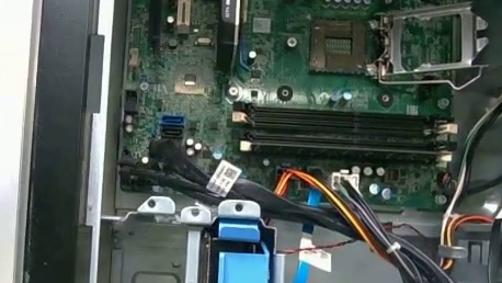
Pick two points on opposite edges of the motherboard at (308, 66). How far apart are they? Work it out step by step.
True size ≈ 23.5 cm
Edges: (126, 55), (449, 75)
Apparent size = √((449 − 126)² + (75 − 55)²) = 324 px
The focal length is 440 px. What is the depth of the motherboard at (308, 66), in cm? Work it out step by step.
Depth = focal length × true size ÷ apparent size = 440 × 23.5 ÷ 324 = 31.9 cm
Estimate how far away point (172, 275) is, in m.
0.334
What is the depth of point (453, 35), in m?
0.313
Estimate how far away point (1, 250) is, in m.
0.341
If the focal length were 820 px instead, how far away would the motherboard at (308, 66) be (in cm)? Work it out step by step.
Depth = focal length × true size ÷ apparent size = 820 × 23.5 ÷ 324 = 59.5 cm
